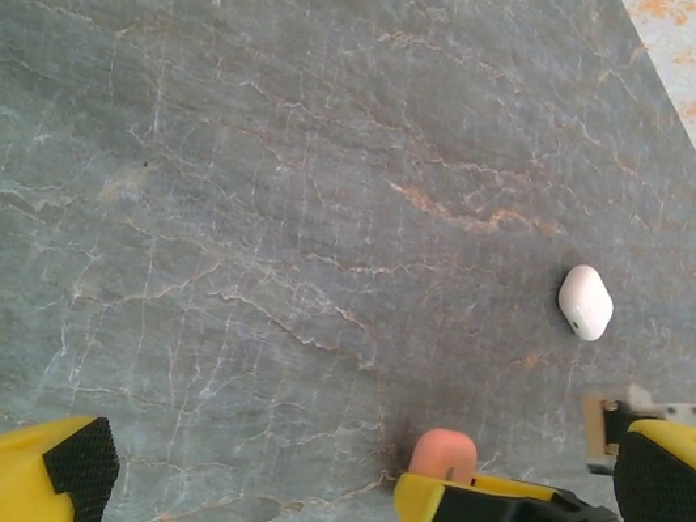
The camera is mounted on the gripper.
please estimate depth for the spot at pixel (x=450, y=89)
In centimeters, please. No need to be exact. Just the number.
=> 32
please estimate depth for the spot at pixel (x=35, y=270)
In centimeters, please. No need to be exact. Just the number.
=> 19
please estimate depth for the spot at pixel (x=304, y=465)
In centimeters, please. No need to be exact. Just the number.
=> 26
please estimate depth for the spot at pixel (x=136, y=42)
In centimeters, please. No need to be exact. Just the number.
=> 21
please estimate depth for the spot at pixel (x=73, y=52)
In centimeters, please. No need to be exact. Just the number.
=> 20
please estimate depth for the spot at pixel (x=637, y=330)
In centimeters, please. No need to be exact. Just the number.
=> 49
